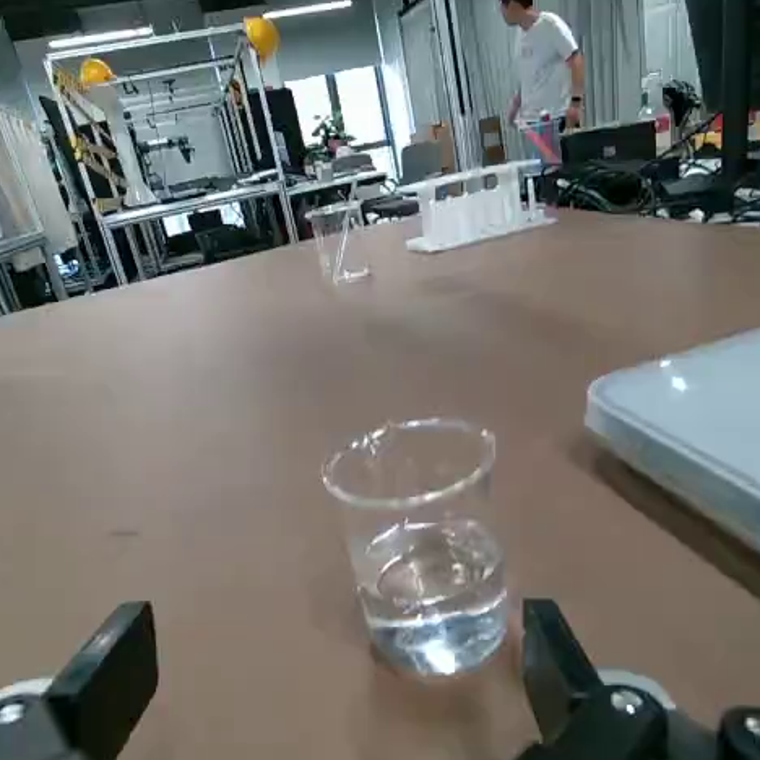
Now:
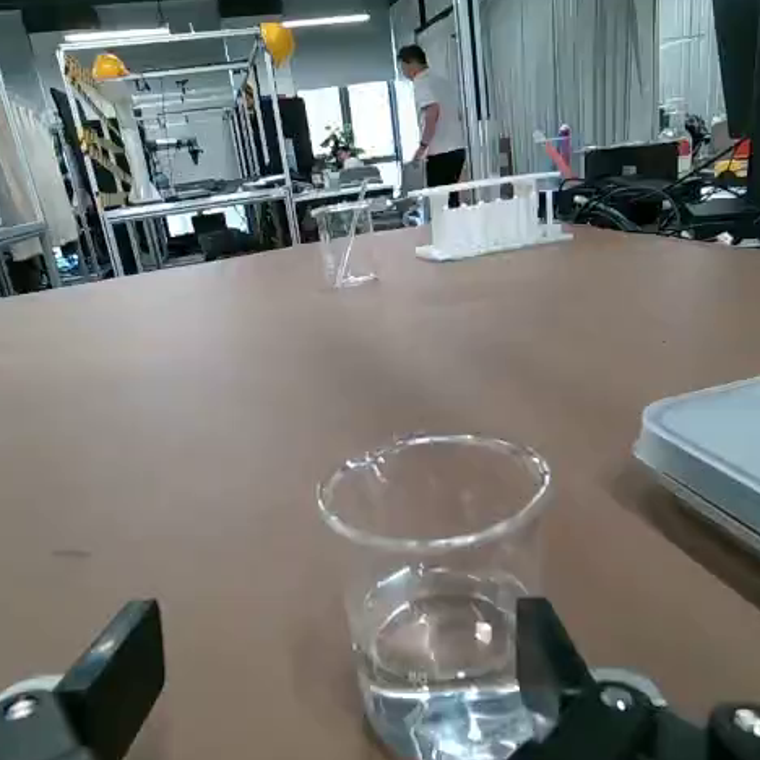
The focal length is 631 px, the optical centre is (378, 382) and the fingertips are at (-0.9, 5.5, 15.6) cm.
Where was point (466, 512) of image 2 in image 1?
[435, 475]
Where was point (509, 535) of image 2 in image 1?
[467, 489]
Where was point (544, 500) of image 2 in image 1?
[492, 462]
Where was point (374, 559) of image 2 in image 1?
[364, 511]
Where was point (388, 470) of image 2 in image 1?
[378, 449]
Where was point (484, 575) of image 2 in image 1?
[453, 524]
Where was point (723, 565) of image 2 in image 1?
[670, 520]
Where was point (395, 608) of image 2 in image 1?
[391, 558]
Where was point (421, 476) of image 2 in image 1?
[401, 452]
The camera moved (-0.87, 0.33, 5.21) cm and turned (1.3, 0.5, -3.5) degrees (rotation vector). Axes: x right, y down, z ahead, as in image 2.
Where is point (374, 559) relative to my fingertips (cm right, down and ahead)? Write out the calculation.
Same point in image 1: (364, 511)
Lens distortion: small
Corrected for the turn = (364, 511) rotated by (-1.3, -0.5, 3.5) degrees = (350, 525)
Disparity in y = 525 - 559 = -34 px
Pixels from centre = 525 - 382 = 143 px
Depth = (focal length * move down - pixels from centre * move ahead) / disparity = (631 * 0.33 - 143 * 5.21) / (-34) = (208.23 - 745.03) / (-34) = -536.8 / (-34) = 15.8 cm
Right of the camera = (x - centre x) * depth / focal length = (374 - 378) * 15.8 / 631 = -0.1 cm
Down from the camera = (y - centre y) * depth / focal length = (559 - 382) * 15.8 / 631 = 4.4 cm
From the fingertips = (right, down, depth) - fingertips = (-0.1, 4.4, 15.8) - (-0.9, 5.5, 15.6) = (0.8, -1.1, 0.2) cm
Would the fingertips close on that exact spot? yes
